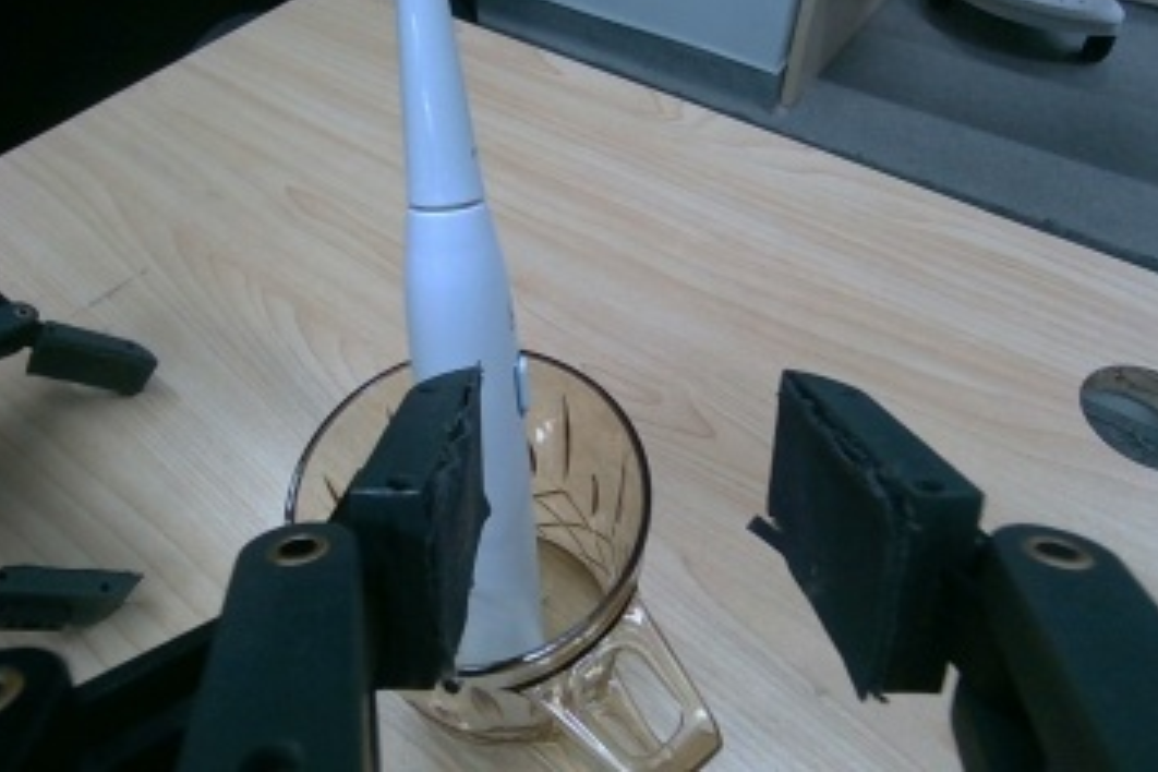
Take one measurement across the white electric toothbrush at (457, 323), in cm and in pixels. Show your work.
Physical size ~ 2.1 cm
Endpoints: (409, 331), (513, 315)
Size in pixels = sqrt((513 - 409)**2 + (331 - 315)**2) = 105 px
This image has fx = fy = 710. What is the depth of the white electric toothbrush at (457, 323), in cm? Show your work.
Depth = focal length * physical size / size in pixels = 710 * 2.1 / 105 = 14.2 cm
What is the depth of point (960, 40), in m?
1.492
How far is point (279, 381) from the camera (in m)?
0.294
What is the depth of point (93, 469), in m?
0.272
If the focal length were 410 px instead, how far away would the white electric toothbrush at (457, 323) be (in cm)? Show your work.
Depth = focal length * physical size / size in pixels = 410 * 2.1 / 105 = 8.2 cm
